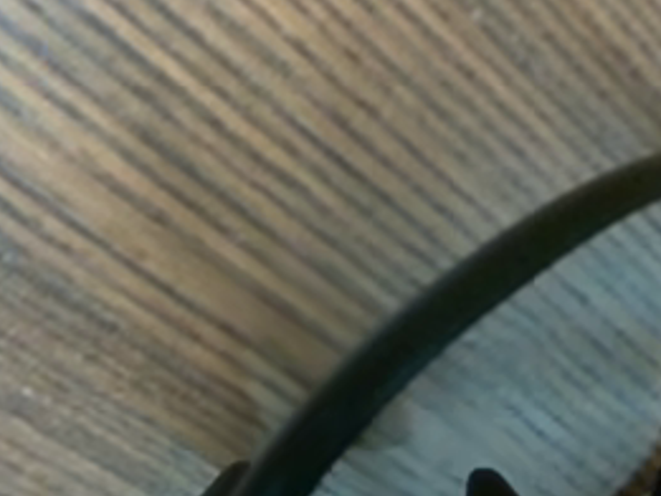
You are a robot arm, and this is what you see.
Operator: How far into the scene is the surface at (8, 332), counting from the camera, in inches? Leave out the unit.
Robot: 3.7
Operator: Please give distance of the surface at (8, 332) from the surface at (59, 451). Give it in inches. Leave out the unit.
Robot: 0.7
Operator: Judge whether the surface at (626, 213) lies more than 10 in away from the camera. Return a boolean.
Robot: False
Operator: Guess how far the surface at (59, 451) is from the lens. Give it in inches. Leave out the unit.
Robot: 4.0
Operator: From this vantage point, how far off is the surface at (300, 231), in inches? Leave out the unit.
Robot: 3.8
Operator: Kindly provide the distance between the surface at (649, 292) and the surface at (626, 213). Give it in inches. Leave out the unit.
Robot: 0.5
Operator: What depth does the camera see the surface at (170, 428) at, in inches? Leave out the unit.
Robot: 4.0
